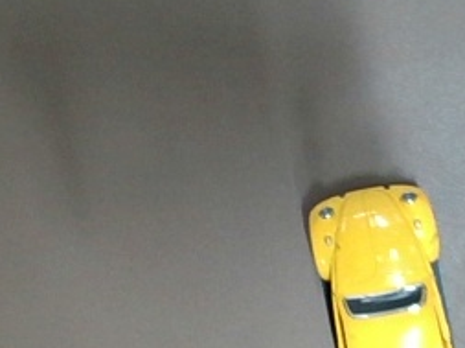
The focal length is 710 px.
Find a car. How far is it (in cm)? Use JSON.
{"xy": [388, 315], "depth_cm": 25.1}
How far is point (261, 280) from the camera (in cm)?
28.7
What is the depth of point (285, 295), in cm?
28.7
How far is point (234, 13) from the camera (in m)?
0.27
